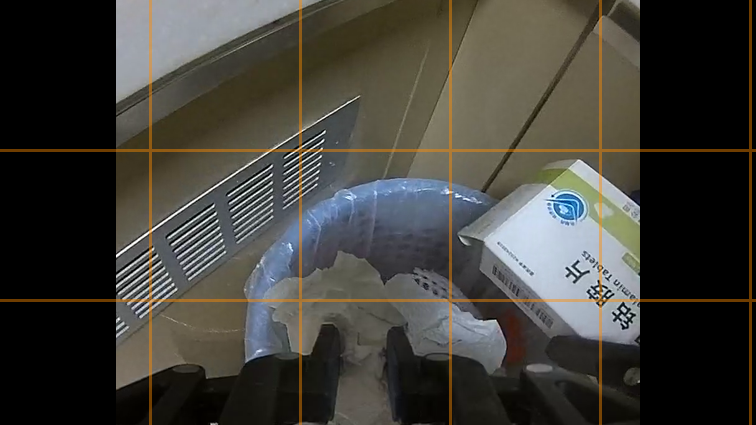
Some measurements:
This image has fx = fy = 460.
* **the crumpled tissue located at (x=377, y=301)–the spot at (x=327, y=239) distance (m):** 0.187
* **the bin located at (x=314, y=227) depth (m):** 0.320
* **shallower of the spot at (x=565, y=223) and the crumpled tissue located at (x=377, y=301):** crumpled tissue located at (x=377, y=301)
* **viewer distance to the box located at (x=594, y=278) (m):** 0.176
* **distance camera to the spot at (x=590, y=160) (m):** 0.286
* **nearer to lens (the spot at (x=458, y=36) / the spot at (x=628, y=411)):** spot at (x=628, y=411)
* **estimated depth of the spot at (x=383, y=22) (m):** 0.216
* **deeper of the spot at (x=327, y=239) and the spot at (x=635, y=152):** spot at (x=327, y=239)
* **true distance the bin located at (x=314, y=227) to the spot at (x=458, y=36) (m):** 0.164
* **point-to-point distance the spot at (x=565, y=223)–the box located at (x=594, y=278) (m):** 0.029
